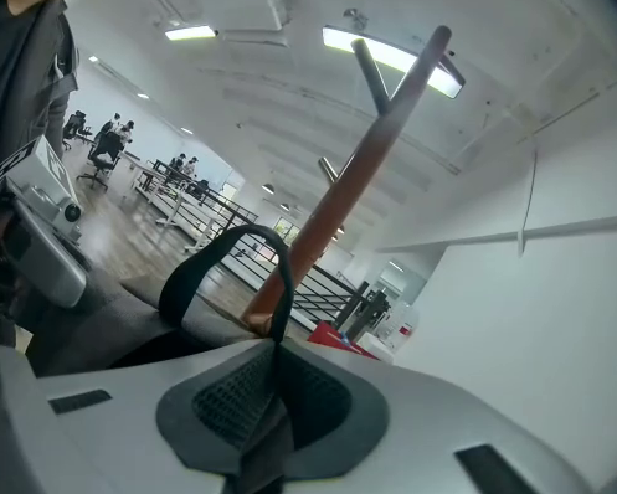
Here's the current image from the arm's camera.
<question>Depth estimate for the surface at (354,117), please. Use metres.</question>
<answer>2.72 metres</answer>
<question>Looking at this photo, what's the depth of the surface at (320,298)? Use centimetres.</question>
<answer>388 centimetres</answer>
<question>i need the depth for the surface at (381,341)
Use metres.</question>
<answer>1.72 metres</answer>
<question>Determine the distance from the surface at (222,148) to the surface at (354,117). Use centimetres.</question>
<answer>311 centimetres</answer>
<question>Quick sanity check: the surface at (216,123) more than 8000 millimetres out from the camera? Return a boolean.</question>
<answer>false</answer>
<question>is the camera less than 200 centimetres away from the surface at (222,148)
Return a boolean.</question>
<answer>false</answer>
